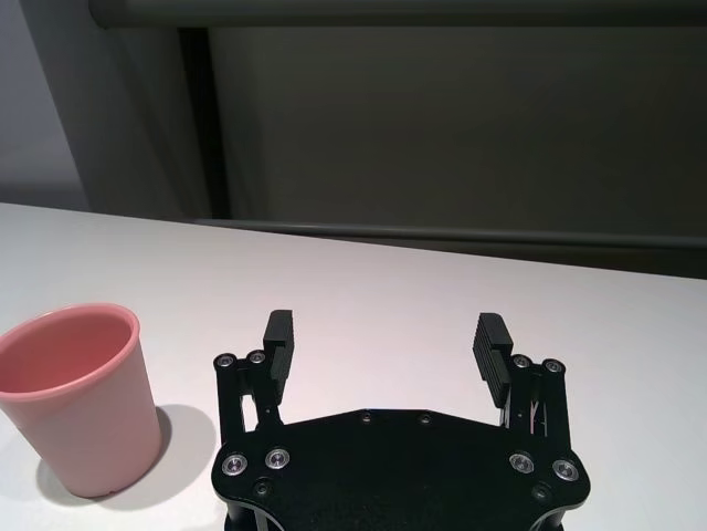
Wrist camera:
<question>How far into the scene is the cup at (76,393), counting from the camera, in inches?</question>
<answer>7.4 in</answer>
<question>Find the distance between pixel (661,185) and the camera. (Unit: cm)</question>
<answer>86.8 cm</answer>
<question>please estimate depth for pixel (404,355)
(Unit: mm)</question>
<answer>324 mm</answer>
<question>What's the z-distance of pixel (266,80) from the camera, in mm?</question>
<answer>846 mm</answer>
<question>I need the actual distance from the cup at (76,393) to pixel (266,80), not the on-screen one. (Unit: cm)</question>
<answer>78.4 cm</answer>
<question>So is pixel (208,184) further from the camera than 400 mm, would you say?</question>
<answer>yes</answer>
